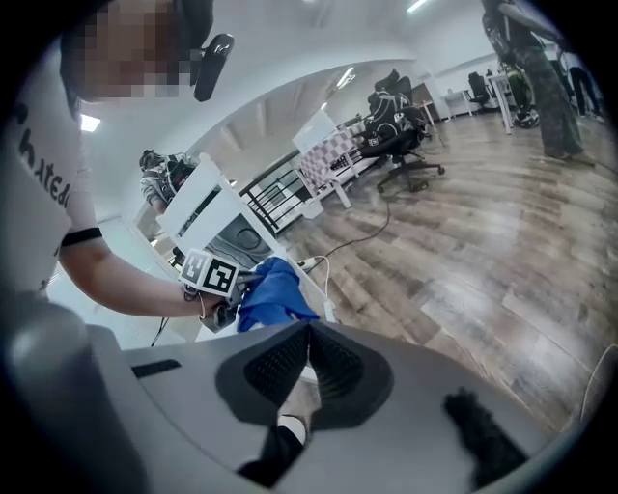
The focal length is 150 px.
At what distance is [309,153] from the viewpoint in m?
1.354

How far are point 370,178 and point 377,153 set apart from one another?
2.942 feet

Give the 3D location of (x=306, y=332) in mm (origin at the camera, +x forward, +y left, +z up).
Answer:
(96, 4, -61)

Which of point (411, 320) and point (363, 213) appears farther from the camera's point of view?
point (363, 213)

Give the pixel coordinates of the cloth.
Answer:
[272, 290]

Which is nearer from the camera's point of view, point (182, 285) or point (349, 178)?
point (182, 285)

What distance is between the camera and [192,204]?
42.8 cm

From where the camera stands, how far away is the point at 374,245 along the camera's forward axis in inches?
35.40

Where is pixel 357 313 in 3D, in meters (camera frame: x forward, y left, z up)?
(0.620, -0.210, -0.302)

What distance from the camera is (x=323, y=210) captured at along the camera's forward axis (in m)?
2.057

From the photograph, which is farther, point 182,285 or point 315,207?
point 315,207

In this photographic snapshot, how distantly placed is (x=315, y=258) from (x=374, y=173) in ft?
6.059

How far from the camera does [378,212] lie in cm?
115.9

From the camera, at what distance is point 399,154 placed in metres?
1.117

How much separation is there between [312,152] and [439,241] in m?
1.315

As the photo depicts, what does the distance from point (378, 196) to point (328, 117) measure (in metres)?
0.904

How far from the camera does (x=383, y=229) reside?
3.139 ft

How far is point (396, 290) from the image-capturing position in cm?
58.4
